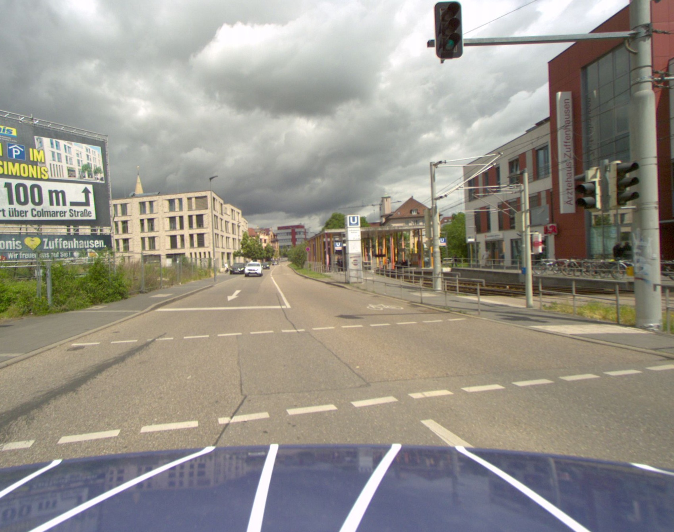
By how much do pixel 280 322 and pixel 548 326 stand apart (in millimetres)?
6262

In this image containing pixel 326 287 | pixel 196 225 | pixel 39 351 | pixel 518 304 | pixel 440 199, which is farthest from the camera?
pixel 196 225

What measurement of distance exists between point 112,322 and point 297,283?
16.1 m

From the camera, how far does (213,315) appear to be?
10.8 metres

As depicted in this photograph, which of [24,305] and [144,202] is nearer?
[24,305]

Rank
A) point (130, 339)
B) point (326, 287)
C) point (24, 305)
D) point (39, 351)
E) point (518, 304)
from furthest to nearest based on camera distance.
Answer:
point (326, 287) → point (518, 304) → point (24, 305) → point (130, 339) → point (39, 351)

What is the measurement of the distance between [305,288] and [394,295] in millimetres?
5973

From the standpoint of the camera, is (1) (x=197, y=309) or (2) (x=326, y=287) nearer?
(1) (x=197, y=309)

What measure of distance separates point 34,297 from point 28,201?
491 centimetres

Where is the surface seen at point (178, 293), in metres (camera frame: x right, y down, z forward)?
(-7.88, 1.36, 16.70)

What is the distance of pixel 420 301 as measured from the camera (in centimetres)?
1452

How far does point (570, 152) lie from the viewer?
29.6 m

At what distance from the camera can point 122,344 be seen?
6.97 meters

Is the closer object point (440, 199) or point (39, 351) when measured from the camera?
point (39, 351)

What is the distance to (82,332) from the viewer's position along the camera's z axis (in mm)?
7888

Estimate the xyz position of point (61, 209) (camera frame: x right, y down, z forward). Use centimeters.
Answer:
(-1151, -237, 1323)

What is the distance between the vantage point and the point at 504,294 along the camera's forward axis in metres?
18.8

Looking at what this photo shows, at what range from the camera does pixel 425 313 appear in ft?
37.8

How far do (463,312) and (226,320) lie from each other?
7020 mm

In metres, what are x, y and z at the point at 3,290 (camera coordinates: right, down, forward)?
(-10.27, 0.75, 9.50)

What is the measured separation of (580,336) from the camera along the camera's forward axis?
26.7ft

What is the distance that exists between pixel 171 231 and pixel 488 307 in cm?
6088

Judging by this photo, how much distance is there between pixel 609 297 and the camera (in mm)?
15522
